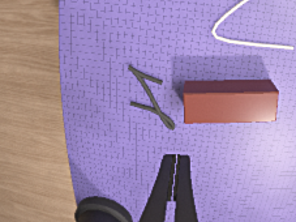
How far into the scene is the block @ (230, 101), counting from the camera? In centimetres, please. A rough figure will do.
About 28 centimetres from the camera.
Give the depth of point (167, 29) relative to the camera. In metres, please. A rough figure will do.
Looks like 0.29 metres.
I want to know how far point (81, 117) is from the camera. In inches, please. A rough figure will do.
Estimated at 14 inches.
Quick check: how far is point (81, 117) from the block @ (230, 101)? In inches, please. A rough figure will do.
approx 7 inches
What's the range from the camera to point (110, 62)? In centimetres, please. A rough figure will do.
I'd say 32 centimetres.
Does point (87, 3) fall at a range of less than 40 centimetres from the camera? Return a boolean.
True
